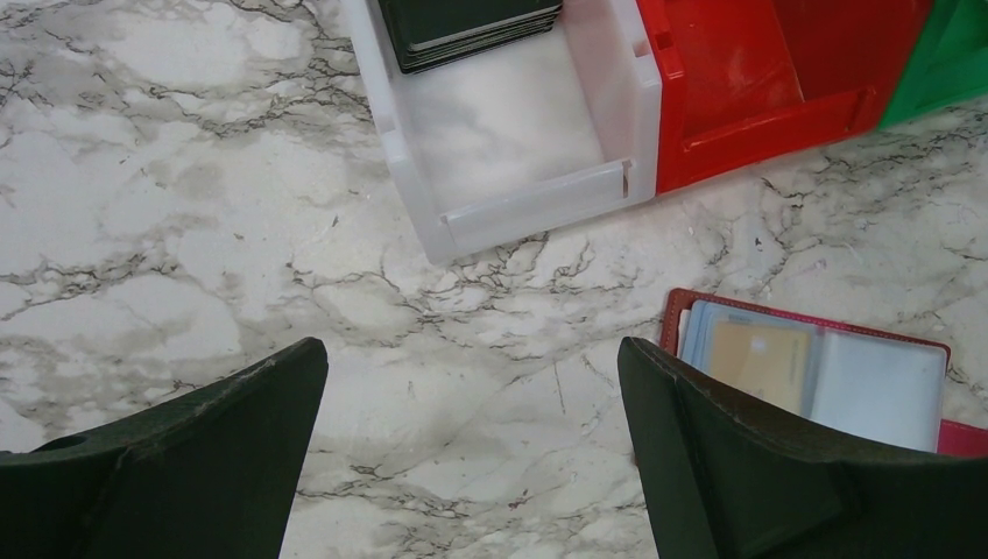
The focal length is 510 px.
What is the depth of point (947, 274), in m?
0.29
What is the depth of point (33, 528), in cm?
5.5
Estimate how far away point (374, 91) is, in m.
0.21
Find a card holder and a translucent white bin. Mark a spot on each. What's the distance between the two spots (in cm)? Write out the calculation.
Card holder: pixel (873, 381), depth ≈ 27.1 cm
Translucent white bin: pixel (520, 128), depth ≈ 28.5 cm
Difference in the image plane ≈ 23.7 cm
Depth difference = 28.5 - 27.1 = 1.4 cm
Straight-line distance = √(difference in the image plane² + depth difference²) = √(23.7² + 1.4²) = 23.7 cm
